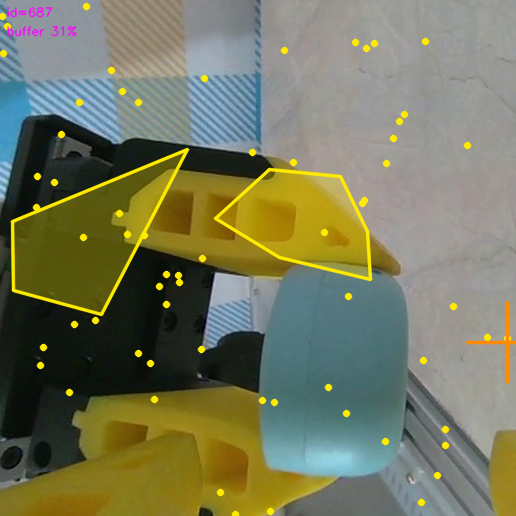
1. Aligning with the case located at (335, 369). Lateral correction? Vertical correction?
left: 0.1 cm and up: 1.5 cm
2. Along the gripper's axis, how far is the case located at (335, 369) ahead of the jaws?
0.6 cm
